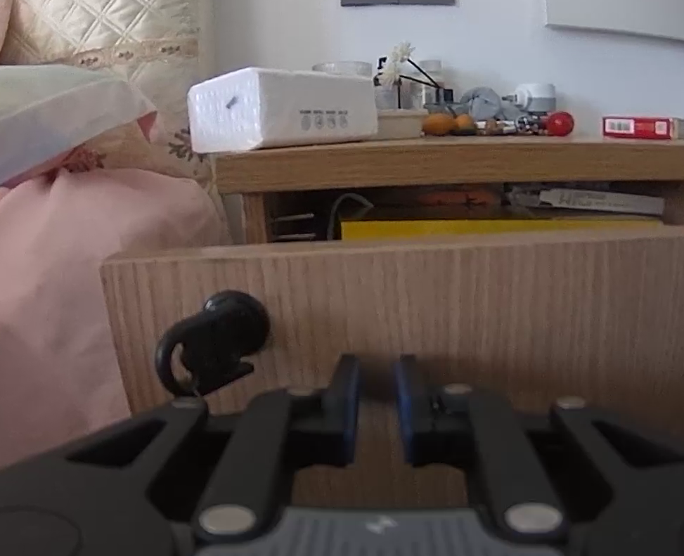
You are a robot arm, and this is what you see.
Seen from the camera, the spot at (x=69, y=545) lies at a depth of 0.05 metres.
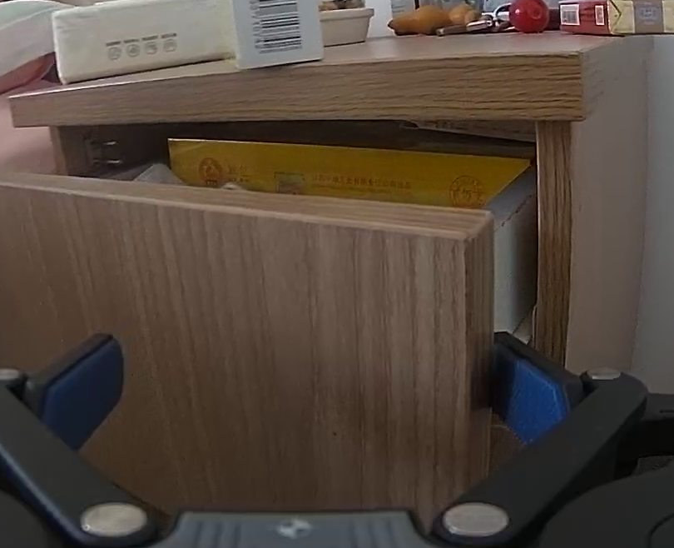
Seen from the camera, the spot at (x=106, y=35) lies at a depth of 0.42 metres.
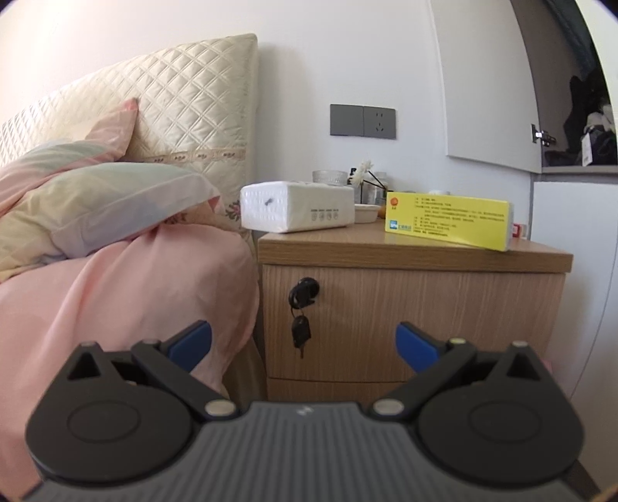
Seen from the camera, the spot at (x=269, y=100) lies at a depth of 0.66 metres.
